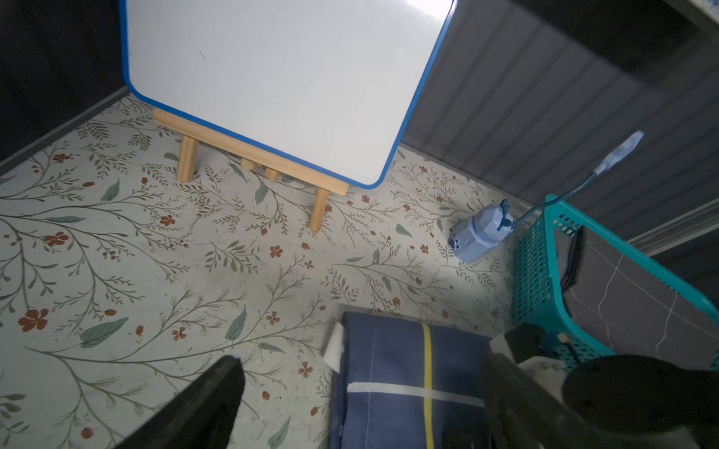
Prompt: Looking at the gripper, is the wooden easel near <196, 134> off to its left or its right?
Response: Left

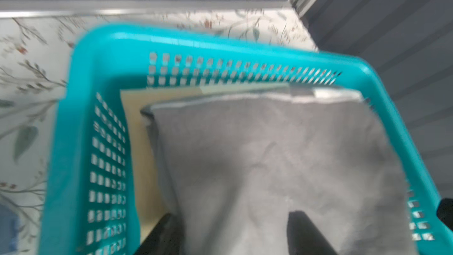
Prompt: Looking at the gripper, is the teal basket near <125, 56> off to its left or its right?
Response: Left

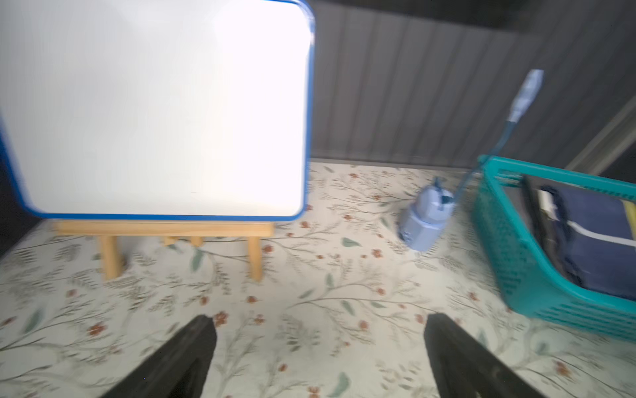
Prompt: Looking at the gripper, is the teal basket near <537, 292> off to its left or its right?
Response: Right

